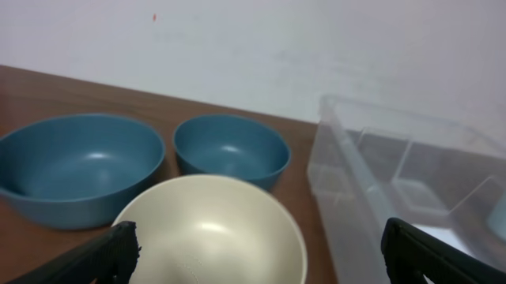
Relative to my gripper, is the blue bowl located at [81, 160] on the left or the right? Use a full sentence.

Compared with the jaws, the blue bowl located at [81, 160] is off to the left.

How far forward is the blue bowl located at [81, 160], measured from the fingertips along where the gripper points? Report lengths in inches. Use a full sentence.

Counting only the direction the gripper points, the blue bowl located at [81, 160] is ahead of the jaw tips by 9.3 inches.

